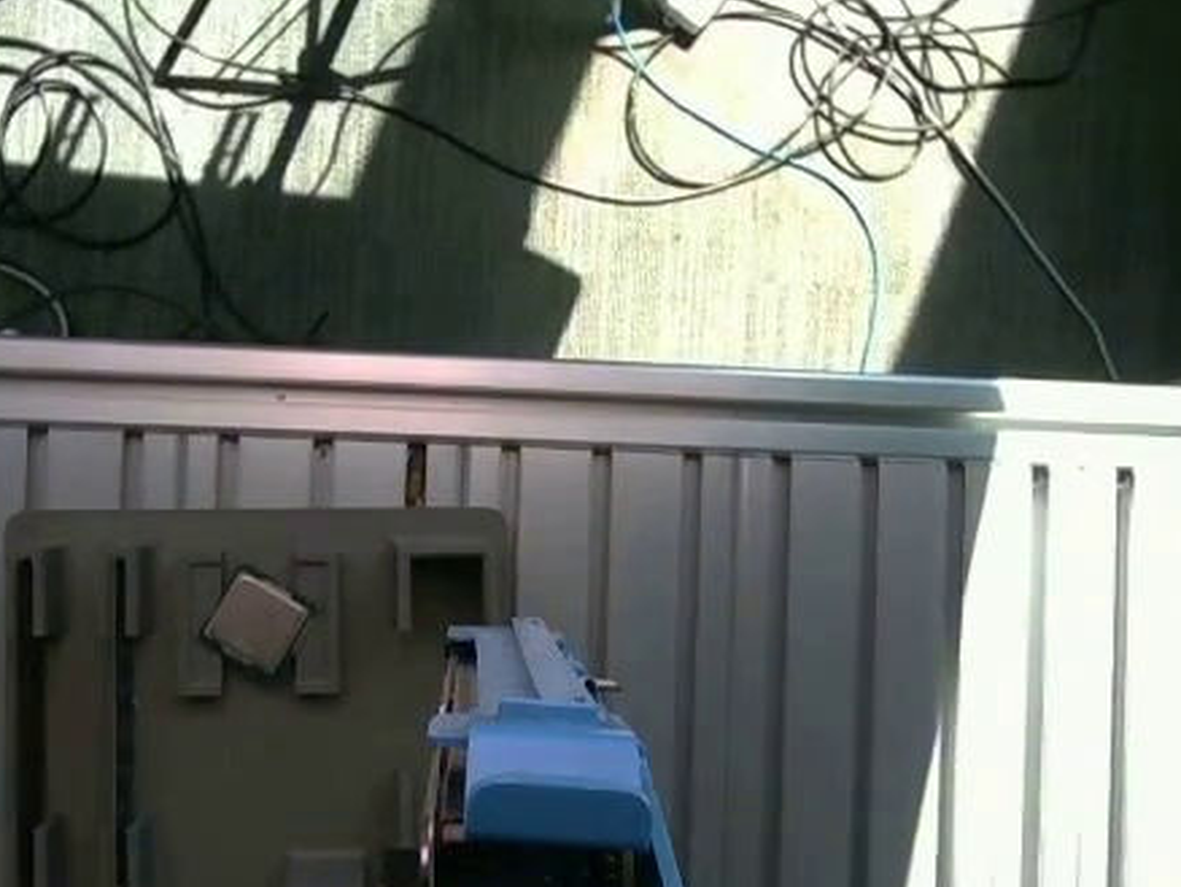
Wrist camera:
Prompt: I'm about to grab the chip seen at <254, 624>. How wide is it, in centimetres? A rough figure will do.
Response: 4 centimetres

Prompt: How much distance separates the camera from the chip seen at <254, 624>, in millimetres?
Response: 432 millimetres

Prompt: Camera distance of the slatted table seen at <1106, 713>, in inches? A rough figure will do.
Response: 19 inches

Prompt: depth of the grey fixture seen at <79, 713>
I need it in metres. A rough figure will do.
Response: 0.44 metres

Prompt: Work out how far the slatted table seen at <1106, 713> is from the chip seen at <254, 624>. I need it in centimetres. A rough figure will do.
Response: 38 centimetres

